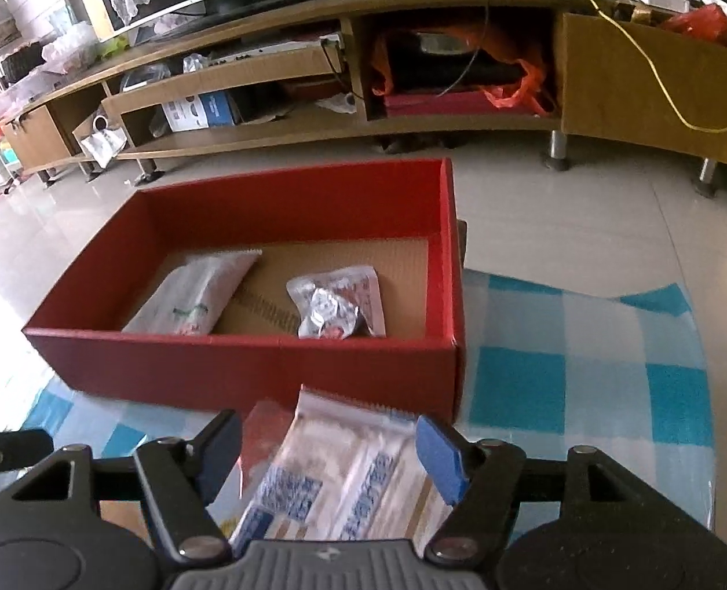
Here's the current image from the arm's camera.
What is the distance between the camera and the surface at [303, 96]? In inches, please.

About 39.5 in.

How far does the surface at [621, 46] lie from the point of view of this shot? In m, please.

Maybe 0.539 m.

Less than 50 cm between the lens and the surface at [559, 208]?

no

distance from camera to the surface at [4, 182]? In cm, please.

It's about 172.8 cm away.

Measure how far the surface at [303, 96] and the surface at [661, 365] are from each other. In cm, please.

Around 100.6 cm.

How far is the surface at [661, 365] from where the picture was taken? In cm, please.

Roughly 22.2 cm.

